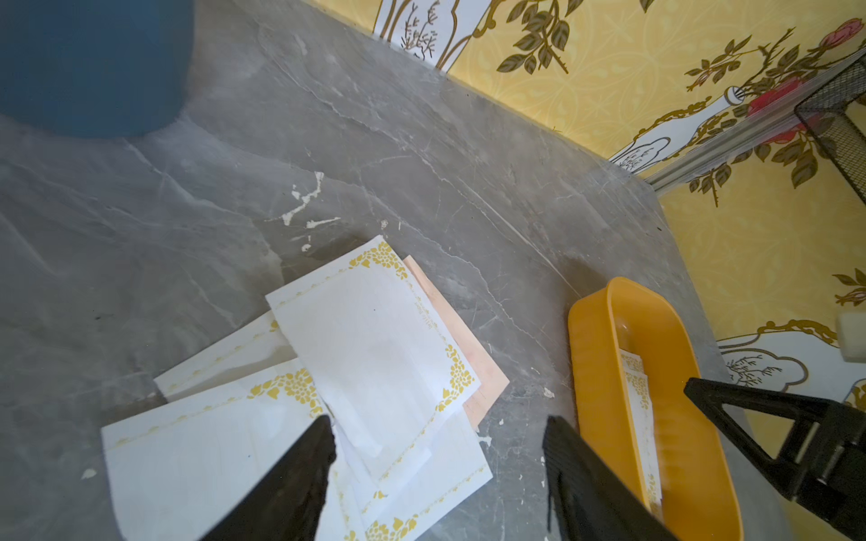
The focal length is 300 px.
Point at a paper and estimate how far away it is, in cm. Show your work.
Location: (362, 325)
Edges: (326, 264), (431, 439)
Size in the image = √((431 - 326)² + (439 - 264)²) = 204 px
Physical size ≈ 14.1 cm
Depth = focal length × physical size / size in the image = 300 × 14.1 / 204 = 20.7 cm
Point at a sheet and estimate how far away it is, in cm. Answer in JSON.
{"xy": [191, 453], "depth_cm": 16.3}
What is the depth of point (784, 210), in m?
0.571
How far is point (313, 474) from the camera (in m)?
0.080
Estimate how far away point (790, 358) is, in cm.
53.8
